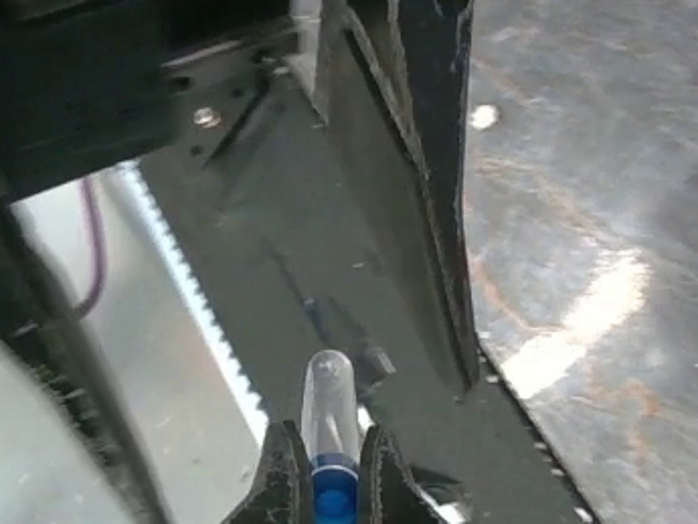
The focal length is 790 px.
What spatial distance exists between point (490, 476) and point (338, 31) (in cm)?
21.3

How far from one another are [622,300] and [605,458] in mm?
57

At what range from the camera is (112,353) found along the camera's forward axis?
0.480m

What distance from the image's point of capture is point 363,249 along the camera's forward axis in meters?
0.359

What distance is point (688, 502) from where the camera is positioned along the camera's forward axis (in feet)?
0.853

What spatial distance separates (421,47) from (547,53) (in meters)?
0.196

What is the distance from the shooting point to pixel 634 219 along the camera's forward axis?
0.924 ft

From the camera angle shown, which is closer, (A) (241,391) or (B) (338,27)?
(B) (338,27)

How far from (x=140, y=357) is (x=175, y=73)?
32.8 cm

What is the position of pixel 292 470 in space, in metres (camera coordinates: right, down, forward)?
(-0.008, 0.031, 0.114)

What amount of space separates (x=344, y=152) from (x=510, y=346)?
0.163 meters

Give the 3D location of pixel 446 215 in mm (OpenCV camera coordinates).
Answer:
(18, -8, 145)

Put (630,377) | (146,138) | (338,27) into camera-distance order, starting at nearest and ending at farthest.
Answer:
(338,27), (146,138), (630,377)

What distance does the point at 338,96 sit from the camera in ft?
0.526

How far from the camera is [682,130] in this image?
274mm

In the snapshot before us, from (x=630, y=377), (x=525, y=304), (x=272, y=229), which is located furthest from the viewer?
(x=272, y=229)

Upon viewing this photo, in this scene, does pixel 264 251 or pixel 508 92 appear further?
pixel 264 251

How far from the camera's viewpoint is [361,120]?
0.499 feet

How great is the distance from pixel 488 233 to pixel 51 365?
21.9 centimetres

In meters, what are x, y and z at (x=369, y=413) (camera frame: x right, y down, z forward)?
(0.009, 0.068, 0.348)

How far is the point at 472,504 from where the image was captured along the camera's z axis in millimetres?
312

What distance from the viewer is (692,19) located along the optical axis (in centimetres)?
27.5

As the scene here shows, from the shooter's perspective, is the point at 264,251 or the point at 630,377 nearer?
the point at 630,377
